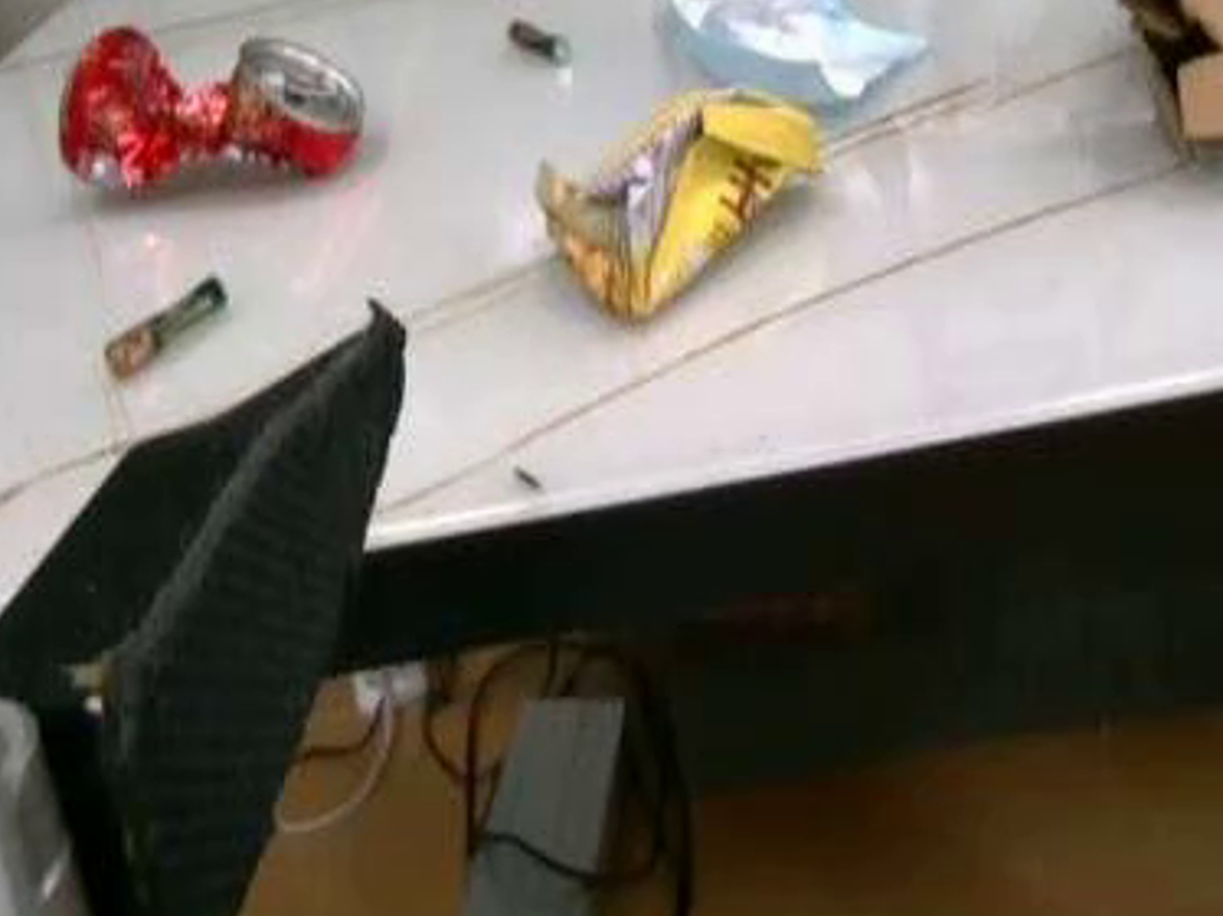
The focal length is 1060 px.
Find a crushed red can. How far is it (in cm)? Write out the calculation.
Pixel: (135, 125)
Endpoints: (63, 109), (361, 109)
Apparent span = 361 - 63 = 298 px
Actual span ≈ 12.3 cm
Depth = focal length · actual span / apparent span = 1060 · 12.3 / 298 = 43.8 cm
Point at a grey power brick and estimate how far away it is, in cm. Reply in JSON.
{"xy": [528, 911], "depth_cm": 107.0}
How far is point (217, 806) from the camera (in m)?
0.080
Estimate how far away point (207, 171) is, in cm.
47.7
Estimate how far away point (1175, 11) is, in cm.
39.5
